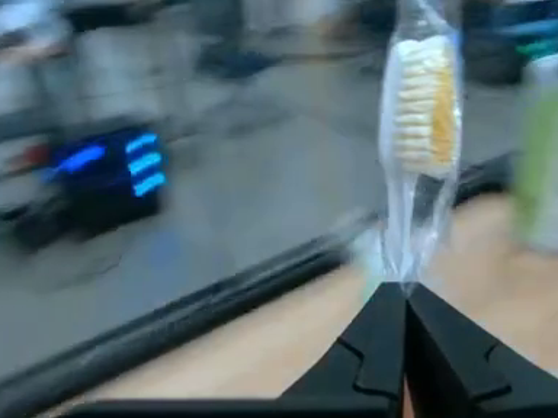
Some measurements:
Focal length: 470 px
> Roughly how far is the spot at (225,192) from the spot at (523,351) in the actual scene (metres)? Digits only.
2.411
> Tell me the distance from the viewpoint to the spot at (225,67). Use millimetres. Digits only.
3432
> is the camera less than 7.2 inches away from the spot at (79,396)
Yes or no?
no
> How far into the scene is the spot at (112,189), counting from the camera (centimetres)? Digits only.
242.1
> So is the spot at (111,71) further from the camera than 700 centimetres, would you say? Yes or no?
no
